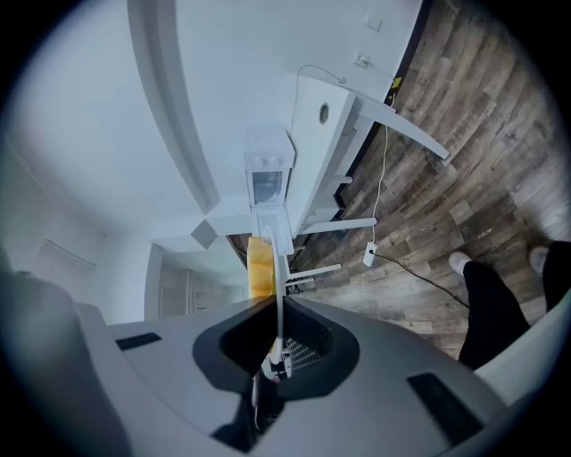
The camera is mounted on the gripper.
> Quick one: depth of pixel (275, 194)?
0.89 m
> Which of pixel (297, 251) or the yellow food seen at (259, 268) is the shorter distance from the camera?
The yellow food seen at (259, 268)
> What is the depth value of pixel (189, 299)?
2.56 m
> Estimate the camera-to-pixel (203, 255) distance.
2.09 m
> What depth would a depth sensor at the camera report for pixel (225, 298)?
4.49 m
